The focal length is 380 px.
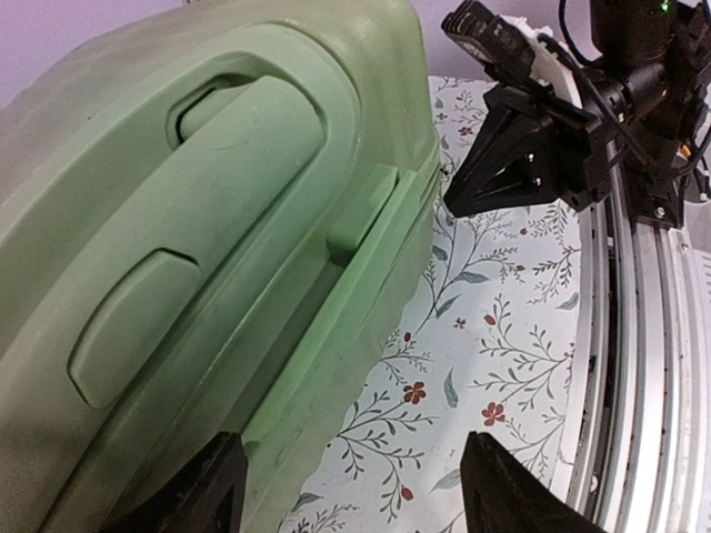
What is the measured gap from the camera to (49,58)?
1.284ft

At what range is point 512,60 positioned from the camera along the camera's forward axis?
17.8 centimetres

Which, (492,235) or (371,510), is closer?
(371,510)

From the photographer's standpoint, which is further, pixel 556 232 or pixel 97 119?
pixel 556 232

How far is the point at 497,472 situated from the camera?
70 millimetres

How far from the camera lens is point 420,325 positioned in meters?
0.31

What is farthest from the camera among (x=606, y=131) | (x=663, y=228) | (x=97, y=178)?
(x=663, y=228)

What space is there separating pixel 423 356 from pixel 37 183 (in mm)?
276

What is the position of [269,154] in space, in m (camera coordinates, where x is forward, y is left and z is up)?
(0.100, 0.023, 0.029)

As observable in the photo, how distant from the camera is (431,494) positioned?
229 millimetres

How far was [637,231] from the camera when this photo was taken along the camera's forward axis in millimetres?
317

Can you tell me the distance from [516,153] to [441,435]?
0.662 feet

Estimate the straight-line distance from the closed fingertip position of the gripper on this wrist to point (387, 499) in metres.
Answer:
0.18

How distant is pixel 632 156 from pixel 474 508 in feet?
1.43

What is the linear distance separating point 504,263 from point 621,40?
21.5cm

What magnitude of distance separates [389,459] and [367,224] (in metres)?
0.19

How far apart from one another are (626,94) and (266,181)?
9.77 inches

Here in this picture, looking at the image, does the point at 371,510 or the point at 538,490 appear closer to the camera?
the point at 538,490

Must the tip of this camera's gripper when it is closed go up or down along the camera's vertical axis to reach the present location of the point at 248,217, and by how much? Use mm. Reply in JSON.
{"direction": "up", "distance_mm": 64}

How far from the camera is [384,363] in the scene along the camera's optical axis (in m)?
0.29

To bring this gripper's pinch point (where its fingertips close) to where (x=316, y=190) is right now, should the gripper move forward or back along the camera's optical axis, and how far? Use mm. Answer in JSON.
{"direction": "forward", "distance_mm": 28}

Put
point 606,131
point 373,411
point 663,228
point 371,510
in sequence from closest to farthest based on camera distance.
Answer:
point 606,131 < point 371,510 < point 373,411 < point 663,228

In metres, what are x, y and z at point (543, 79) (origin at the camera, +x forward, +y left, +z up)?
(0.191, -0.116, 0.110)

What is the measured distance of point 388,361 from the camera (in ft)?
0.97

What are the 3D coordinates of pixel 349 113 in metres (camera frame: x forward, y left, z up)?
(0.127, 0.001, 0.052)

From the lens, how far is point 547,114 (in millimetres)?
199

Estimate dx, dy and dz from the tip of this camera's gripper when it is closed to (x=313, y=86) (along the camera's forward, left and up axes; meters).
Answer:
(0.021, 0.013, 0.109)
